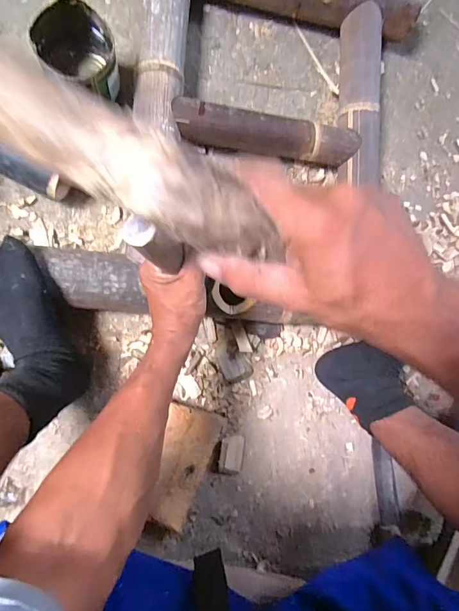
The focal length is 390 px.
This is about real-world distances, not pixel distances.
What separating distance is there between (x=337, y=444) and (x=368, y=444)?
0.06 meters

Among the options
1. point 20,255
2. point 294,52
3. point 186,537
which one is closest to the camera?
point 20,255

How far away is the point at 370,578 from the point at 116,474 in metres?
0.31

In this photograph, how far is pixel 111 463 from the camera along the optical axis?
0.32 m

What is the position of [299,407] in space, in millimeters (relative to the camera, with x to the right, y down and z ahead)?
(116, 171, 651)

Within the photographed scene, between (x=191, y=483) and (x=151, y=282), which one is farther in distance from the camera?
(x=191, y=483)

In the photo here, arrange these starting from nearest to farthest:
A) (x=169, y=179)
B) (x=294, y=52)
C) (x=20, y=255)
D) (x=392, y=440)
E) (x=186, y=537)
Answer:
(x=169, y=179), (x=20, y=255), (x=392, y=440), (x=186, y=537), (x=294, y=52)

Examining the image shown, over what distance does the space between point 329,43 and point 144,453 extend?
2.399 feet

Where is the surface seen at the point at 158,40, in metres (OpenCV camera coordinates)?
(-0.101, -0.374, 0.548)

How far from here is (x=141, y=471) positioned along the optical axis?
1.088ft

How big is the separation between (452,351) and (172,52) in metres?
0.55

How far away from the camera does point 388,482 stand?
25.73 inches

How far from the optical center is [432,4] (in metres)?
0.74

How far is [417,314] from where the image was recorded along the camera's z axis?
21.1 cm

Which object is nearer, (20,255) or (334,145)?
(20,255)

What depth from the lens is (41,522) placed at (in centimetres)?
27.7

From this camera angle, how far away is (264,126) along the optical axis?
58.2 cm

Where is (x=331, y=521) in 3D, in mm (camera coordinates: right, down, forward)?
(169, 357, 641)

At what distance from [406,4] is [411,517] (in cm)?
86.2

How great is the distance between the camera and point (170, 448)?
555mm

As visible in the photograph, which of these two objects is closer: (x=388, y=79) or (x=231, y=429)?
(x=231, y=429)

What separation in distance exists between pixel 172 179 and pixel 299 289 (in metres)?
0.10

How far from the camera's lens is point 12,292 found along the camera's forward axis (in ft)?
1.53
